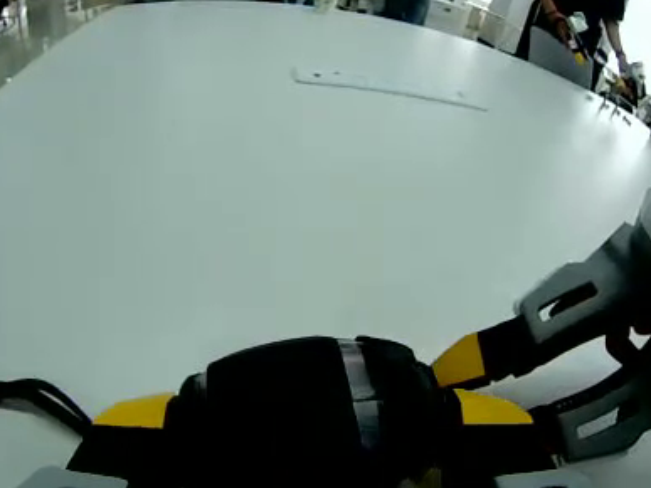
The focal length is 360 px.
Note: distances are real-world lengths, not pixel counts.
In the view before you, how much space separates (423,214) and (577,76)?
1398 mm

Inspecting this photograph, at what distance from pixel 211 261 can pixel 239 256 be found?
0.060 ft

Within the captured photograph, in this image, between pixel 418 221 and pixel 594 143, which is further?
pixel 594 143

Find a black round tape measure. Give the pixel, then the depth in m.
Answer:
(305, 438), 0.073 m

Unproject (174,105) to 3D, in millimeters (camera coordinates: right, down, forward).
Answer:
(-162, -148, 336)

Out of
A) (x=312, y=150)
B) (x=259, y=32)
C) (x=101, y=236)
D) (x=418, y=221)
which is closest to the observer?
(x=101, y=236)

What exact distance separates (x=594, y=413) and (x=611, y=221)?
380 millimetres

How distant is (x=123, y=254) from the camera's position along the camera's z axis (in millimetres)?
199

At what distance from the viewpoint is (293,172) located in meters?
0.285

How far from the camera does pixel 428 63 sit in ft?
2.005

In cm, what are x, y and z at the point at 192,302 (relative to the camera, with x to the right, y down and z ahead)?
(-7.5, 3.3, 18.9)

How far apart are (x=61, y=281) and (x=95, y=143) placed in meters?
0.163

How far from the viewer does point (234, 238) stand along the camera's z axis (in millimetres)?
226

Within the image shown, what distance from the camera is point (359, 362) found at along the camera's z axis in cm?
8.5

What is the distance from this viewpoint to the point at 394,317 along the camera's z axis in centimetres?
20.7

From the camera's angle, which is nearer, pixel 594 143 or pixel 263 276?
pixel 263 276

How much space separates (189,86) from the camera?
37.1 centimetres

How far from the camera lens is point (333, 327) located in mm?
196
